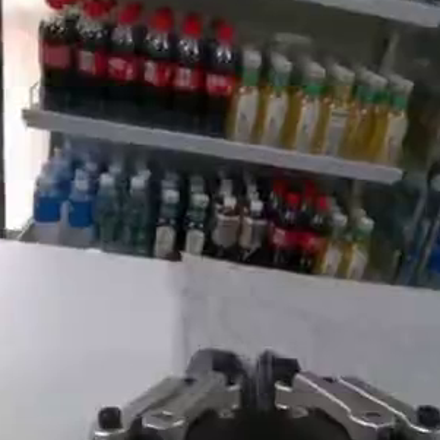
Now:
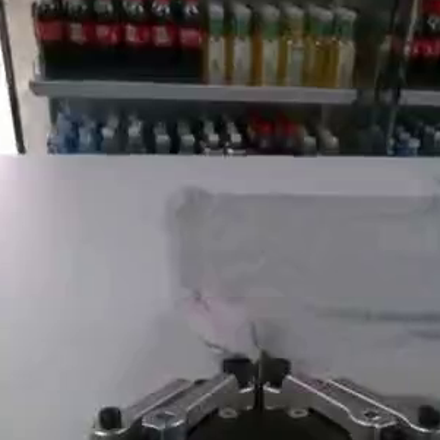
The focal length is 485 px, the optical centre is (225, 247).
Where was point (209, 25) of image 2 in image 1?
[242, 74]
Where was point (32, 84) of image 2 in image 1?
[26, 112]
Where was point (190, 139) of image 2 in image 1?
[203, 200]
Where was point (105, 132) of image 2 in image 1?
[105, 178]
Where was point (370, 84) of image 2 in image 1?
[421, 165]
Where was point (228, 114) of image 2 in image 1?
[250, 176]
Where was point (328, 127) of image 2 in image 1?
[361, 206]
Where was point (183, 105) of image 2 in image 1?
[200, 158]
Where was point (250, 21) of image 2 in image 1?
[290, 76]
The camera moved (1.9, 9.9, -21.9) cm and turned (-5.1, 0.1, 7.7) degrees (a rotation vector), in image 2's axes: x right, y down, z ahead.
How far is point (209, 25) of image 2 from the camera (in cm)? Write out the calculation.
In image 1: (242, 74)
Lens distortion: small
With the camera's turn undone = (242, 74) rotated by (5.1, -0.1, -7.7) degrees = (215, 23)
Shift in x = 215 − 209 = 6 px, too small to triangulate
Depth ≈ 126.2 cm
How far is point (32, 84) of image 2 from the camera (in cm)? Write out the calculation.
In image 1: (26, 112)
Lens distortion: small
With the camera's turn undone = (26, 112) rotated by (5.1, -0.1, -7.7) degrees = (0, 93)
Shift in x = 0 − 32 = -32 px
Pixels from centre = 0 − 225 = -225 px
Depth = (focal length × move right − pixels from centre × move ahead) / shift = (485 × 1.9 − (-225) × (-21.9)) / (-32) = (921.5 − 4927.5) / (-32) = -4006 / (-32) = 125.2 cm
